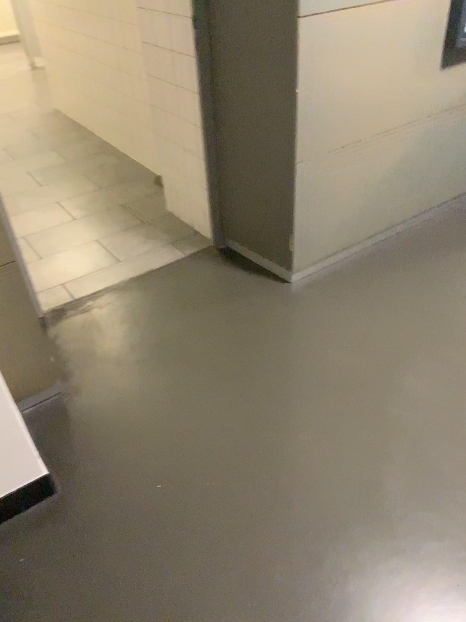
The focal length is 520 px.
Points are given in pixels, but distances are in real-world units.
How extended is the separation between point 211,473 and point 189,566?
0.29m

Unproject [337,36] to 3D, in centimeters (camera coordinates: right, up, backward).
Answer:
(38, 96, -186)

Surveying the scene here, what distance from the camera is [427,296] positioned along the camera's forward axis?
2258 millimetres

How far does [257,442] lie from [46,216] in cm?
207

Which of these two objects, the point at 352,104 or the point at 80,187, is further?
the point at 80,187

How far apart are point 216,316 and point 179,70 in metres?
1.12

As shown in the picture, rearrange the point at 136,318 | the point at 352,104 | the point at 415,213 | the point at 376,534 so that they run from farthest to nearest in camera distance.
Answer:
the point at 415,213 > the point at 136,318 > the point at 352,104 > the point at 376,534

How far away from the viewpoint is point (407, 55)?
211cm

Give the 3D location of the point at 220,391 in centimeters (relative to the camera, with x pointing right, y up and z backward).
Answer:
(-4, -31, -187)

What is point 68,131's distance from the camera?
433cm

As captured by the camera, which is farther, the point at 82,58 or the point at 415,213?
the point at 82,58

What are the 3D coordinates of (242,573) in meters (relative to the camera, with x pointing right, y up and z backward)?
(0.03, -0.71, -1.36)

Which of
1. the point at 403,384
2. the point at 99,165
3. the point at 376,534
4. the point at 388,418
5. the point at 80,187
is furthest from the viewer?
the point at 99,165

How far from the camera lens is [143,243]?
9.02 feet

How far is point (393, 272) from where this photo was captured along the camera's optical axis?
2.42m

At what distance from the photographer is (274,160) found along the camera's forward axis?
6.88ft

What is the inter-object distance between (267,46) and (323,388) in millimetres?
1246

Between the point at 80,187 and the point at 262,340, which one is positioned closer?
the point at 262,340

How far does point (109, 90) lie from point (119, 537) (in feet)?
10.1

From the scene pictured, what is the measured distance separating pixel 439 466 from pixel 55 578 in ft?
3.76

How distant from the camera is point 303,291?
2340 mm

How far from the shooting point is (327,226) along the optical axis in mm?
2354

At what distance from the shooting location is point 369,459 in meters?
1.61
